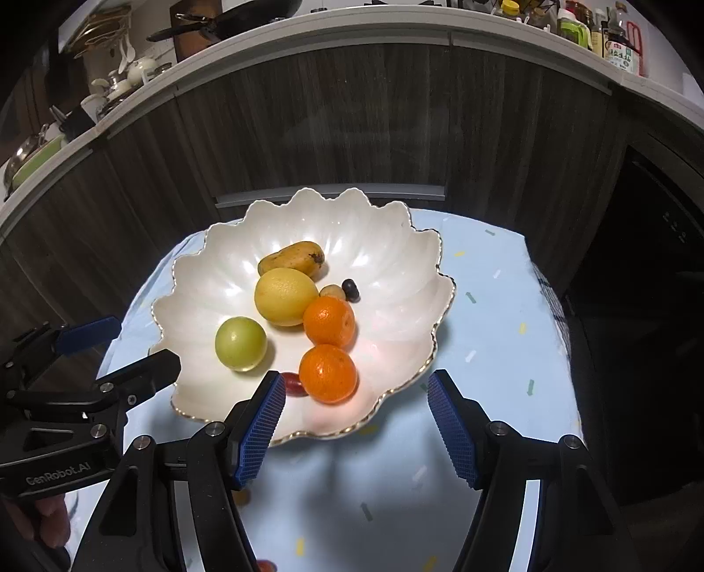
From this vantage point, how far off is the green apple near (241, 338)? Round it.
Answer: Around 0.20 m.
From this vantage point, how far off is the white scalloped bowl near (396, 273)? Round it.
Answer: Around 0.27 m.
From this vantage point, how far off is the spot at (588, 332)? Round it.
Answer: Around 0.49 m.
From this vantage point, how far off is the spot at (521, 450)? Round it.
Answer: Around 0.06 m.
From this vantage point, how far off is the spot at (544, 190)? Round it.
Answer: Around 0.45 m.
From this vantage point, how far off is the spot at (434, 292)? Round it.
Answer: Around 0.21 m.
